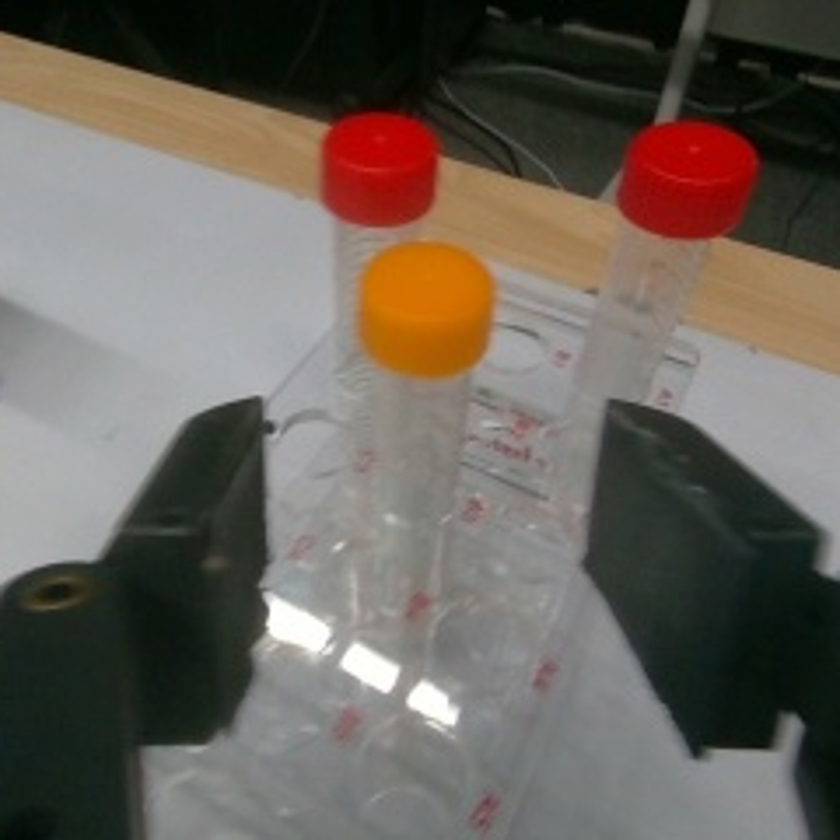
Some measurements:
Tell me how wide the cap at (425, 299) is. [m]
0.020 m
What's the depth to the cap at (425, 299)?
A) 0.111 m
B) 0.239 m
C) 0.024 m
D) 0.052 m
A
